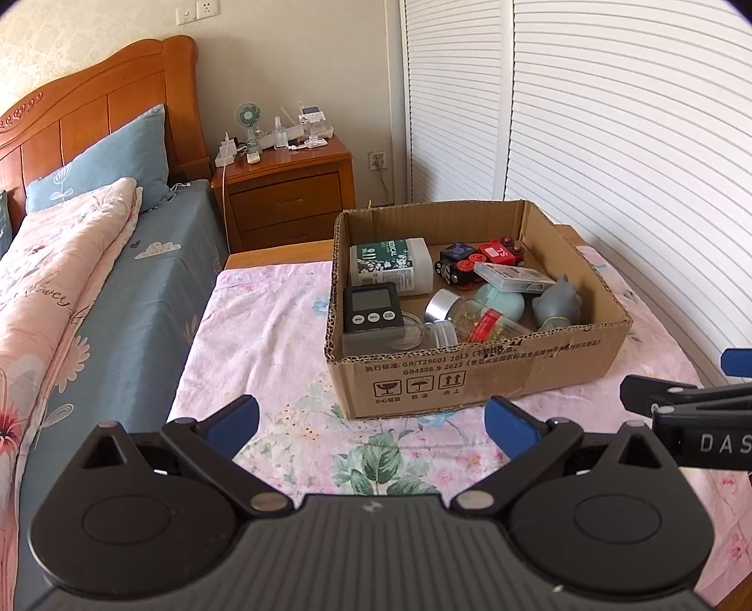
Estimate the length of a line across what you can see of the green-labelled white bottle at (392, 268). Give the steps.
Real size: about 8.2 cm
Opposite edges: (349, 273), (432, 265)
Size in the image = sqrt((432 - 349)^2 + (273 - 265)^2) = 83 px
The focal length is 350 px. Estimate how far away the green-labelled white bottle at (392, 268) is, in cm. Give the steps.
Distance from the camera = focal length * real size / size in the image = 350 * 8.2 / 83 = 34.6 cm
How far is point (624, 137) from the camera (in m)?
0.40
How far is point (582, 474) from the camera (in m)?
0.06
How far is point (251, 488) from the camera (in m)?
0.06
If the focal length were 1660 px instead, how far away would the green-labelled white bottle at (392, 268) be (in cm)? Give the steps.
Distance from the camera = focal length * real size / size in the image = 1660 * 8.2 / 83 = 164.0 cm
